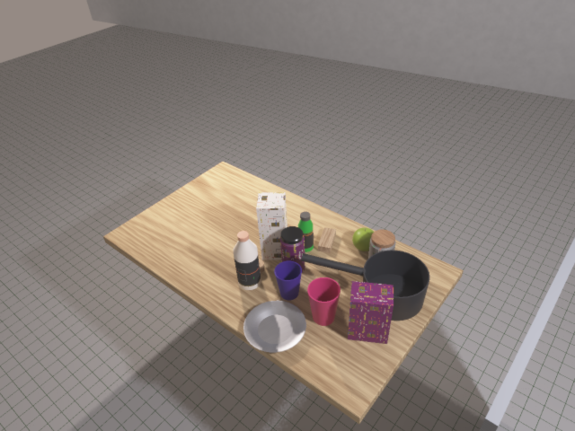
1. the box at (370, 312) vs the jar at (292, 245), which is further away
The jar.
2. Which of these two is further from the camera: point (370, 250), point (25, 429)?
Point (25, 429).
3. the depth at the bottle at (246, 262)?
1.22 metres.
